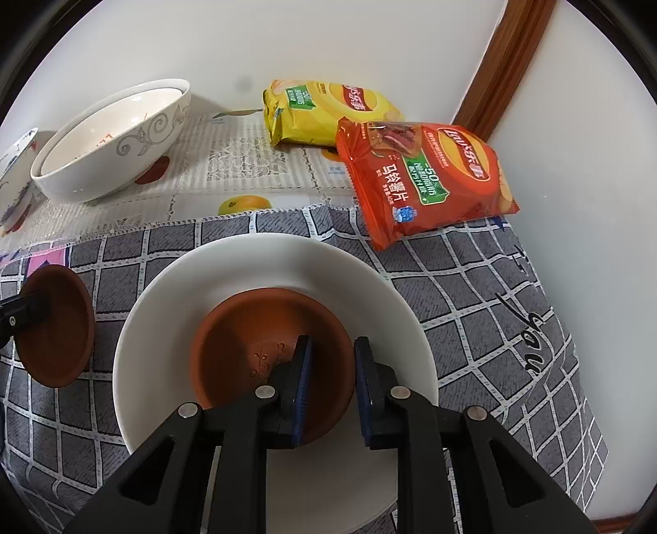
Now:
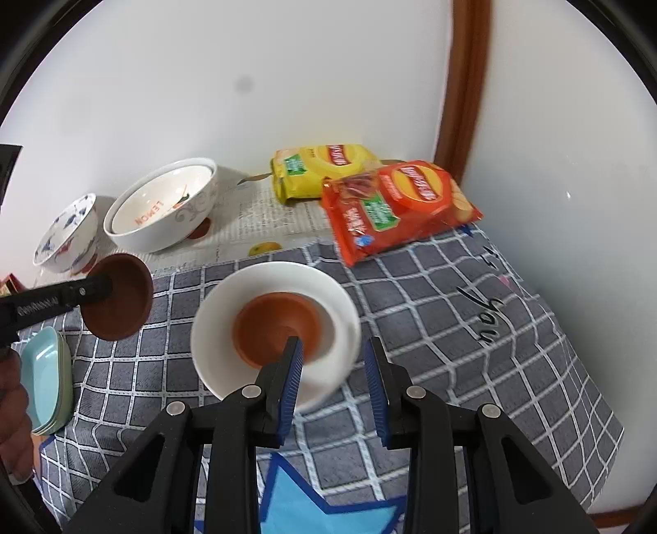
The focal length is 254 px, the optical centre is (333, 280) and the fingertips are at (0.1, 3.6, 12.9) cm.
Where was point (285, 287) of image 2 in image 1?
[280, 277]
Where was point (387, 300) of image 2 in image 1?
[430, 308]
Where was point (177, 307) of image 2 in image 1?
[105, 293]
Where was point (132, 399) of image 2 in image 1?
[58, 434]
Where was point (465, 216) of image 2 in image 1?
[506, 206]
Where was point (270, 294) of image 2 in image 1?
[256, 291]
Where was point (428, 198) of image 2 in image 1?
[476, 174]
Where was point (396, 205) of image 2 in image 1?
[443, 173]
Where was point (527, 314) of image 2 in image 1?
[562, 336]
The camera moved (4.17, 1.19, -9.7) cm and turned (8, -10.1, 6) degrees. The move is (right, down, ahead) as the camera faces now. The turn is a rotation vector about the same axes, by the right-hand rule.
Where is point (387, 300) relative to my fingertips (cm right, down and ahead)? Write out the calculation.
In image 1: (430, 308)
Lens distortion: small
Without the rotation = (430, 308) rotated by (-8, 10.1, -6) degrees = (494, 335)
Parallax in x = 494 − 387 = 107 px
Pixels from centre = 494 − 333 = 161 px
Depth = (focal length × move right − pixels from centre × move ahead) ÷ parallax = (254 × 4.17 − 161 × (-9.7)) ÷ 107 = (1059.18 − (-1561.7)) ÷ 107 = 2620.88 ÷ 107 = 24.5 cm
Right of the camera = (x − centre x) × depth ÷ focal length = (387 − 333) × 24.5 ÷ 254 = 5.2 cm
Down from the camera = (y − centre y) × depth ÷ focal length = (300 − 280) × 24.5 ÷ 254 = 1.9 cm
From the fingertips = (right, down, depth) − fingertips = (5.2, 1.9, 24.5) − (0.1, 3.6, 12.9) = (5.1, -1.7, 11.6) cm
If I closed now, would that point be between the fingertips? no
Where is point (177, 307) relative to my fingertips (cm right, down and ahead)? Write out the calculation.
In image 1: (105, 293)
Lens distortion: large, but it mostly cancels out here
Without the rotation = (105, 293) rotated by (-8, 10.1, -6) degrees = (176, 344)
Parallax in y = 344 − 307 = 37 px
Pixels from centre = 344 − 280 = 64 px
Depth = (focal length × move down − pixels from centre × move ahead) ÷ parallax = (254 × 1.19 − 64 × (-9.7)) ÷ 37 = (302.26 − (-620.8)) ÷ 37 = 923.06 ÷ 37 = 24.9 cm
Right of the camera ≈ -17.9 cm
Down from the camera ≈ 3.2 cm
From the fingertips = (right, down, depth) − fingertips = (-17.9, 3.2, 24.9) − (0.1, 3.6, 12.9) = (-18.0, -0.4, 12.0) cm
If I closed now, would that point be between the fingertips? no
